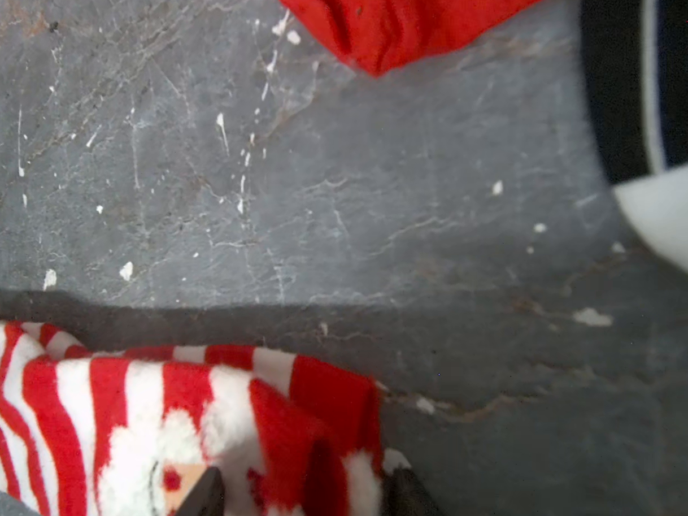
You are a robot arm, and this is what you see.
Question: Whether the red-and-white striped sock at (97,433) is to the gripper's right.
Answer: No

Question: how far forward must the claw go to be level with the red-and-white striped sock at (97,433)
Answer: 0.02 meters

